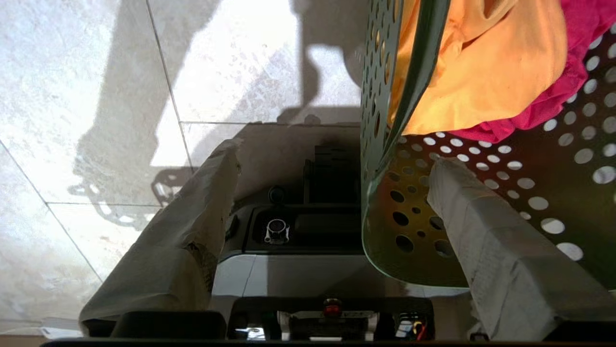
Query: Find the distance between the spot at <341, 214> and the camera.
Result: approx. 390 millimetres
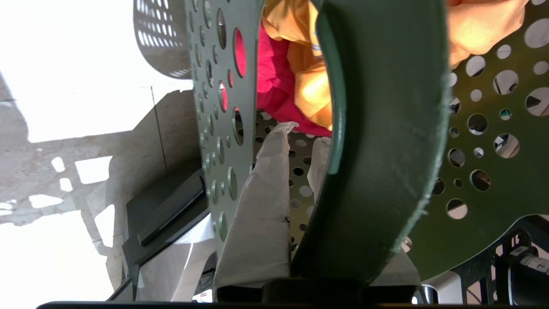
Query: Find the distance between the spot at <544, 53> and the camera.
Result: approx. 172 millimetres
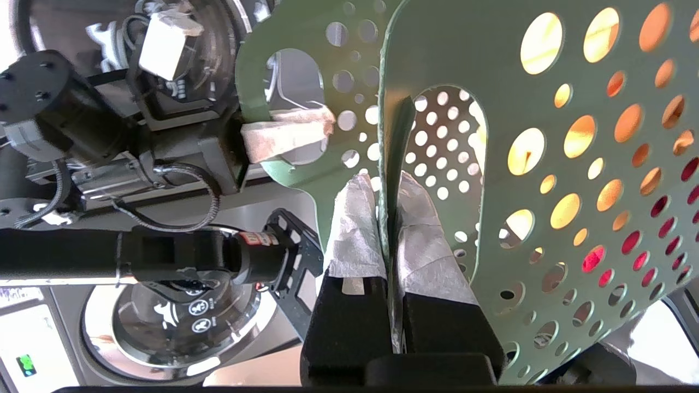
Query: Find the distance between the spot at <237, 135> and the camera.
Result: approx. 285 millimetres
